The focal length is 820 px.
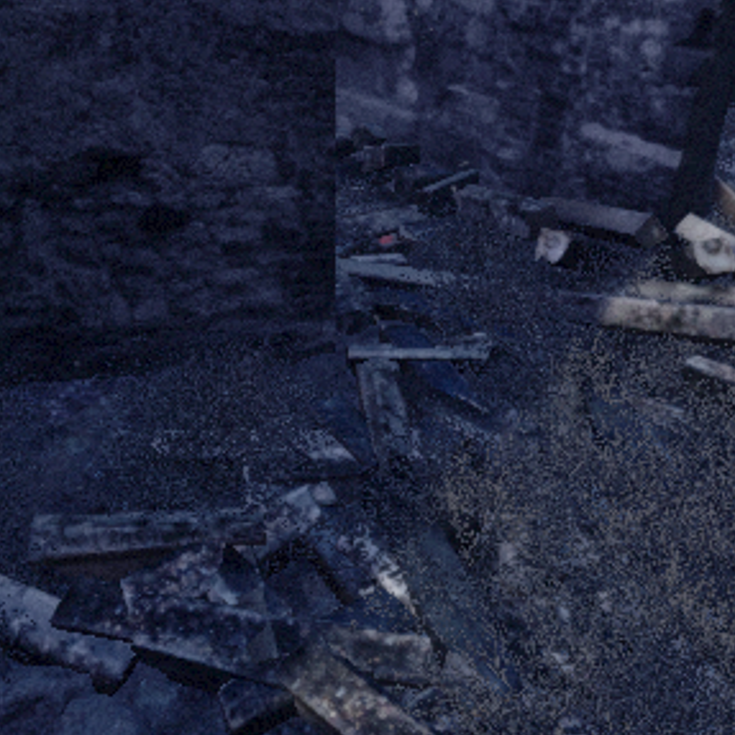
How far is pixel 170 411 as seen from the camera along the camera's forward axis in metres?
3.88

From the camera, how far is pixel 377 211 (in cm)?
620

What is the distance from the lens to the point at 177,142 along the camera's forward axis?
3863 millimetres

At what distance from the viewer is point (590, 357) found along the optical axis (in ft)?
14.3

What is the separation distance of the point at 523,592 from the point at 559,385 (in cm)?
152

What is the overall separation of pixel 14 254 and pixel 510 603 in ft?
9.28

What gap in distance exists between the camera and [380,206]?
6223mm

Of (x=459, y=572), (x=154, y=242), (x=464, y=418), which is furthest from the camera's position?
(x=154, y=242)

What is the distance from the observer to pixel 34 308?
168 inches

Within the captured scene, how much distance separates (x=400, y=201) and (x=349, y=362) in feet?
7.16

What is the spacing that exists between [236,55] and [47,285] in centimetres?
155

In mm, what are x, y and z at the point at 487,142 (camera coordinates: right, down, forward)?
(926, -1759, 6109)

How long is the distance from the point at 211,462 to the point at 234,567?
0.45 metres

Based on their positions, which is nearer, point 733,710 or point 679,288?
point 733,710

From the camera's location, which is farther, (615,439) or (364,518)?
(615,439)

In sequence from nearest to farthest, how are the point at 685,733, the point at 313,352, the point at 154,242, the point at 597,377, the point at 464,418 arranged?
the point at 685,733 → the point at 464,418 → the point at 154,242 → the point at 597,377 → the point at 313,352

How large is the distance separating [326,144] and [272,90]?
0.40 meters

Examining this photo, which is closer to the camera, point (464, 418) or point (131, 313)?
point (464, 418)

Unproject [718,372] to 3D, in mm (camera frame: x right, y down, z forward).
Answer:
(1797, -5, 4259)

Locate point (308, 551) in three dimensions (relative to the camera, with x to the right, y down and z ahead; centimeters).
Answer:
(-24, 73, 356)

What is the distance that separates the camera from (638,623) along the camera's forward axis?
329cm

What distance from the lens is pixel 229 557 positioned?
343 centimetres

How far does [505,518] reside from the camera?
137 inches
